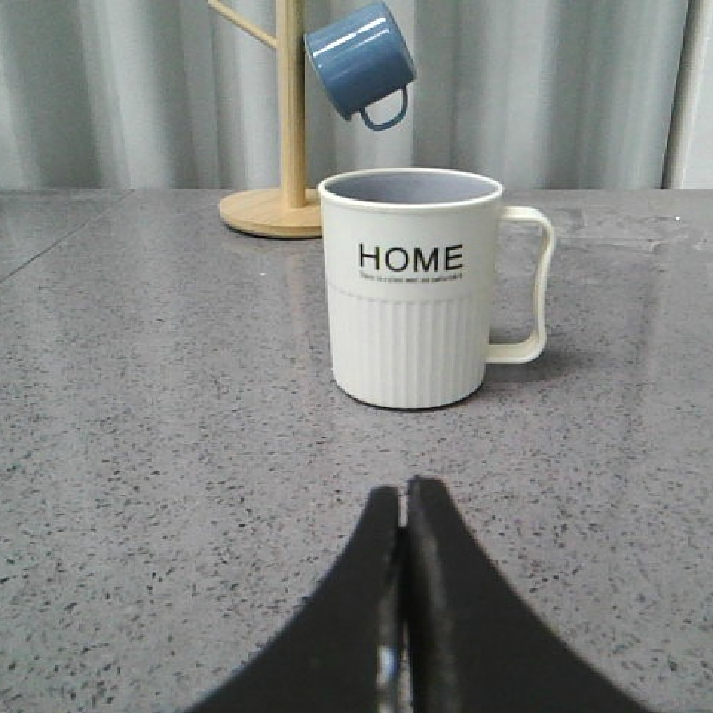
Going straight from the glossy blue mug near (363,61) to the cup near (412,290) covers 0.311 meters.
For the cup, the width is 0.103 meters.
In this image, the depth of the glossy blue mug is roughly 0.553 meters.
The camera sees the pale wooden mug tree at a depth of 0.605 meters.
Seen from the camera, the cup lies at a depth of 0.308 meters.
